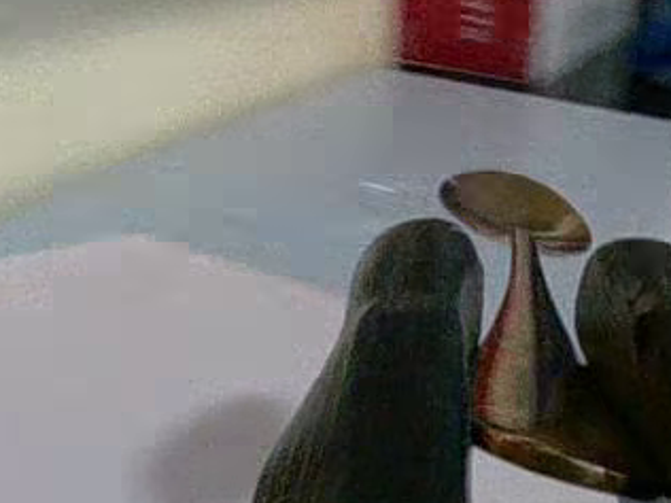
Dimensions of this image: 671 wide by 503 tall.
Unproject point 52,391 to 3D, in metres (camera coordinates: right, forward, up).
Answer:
(-0.104, 0.342, -0.052)

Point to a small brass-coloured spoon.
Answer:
[519, 255]

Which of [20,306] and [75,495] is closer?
[75,495]

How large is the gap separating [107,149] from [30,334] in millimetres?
203

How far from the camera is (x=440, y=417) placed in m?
0.063

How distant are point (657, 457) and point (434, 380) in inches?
0.82

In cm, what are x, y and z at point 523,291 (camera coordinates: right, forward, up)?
(2.4, 10.6, -0.5)

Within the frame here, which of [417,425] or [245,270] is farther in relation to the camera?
[245,270]

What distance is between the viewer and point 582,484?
2.90 inches

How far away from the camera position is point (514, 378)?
3.39 inches

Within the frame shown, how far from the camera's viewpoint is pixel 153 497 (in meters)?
0.289

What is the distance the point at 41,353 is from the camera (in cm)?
36.6

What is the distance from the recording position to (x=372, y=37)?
2.652ft

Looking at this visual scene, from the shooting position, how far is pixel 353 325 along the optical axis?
0.249 feet

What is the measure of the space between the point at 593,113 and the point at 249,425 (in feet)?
1.630

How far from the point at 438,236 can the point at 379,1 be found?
0.755 m

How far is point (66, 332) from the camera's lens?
380 millimetres

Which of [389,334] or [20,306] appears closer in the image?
[389,334]
